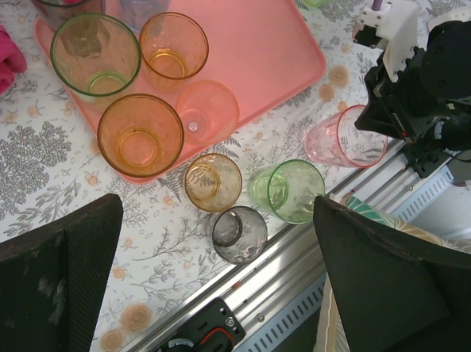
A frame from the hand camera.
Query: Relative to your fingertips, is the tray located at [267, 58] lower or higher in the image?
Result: Higher
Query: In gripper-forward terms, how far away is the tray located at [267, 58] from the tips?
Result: Roughly 37.0 centimetres
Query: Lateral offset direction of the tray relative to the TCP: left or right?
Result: Right
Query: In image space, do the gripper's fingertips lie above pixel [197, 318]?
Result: Yes
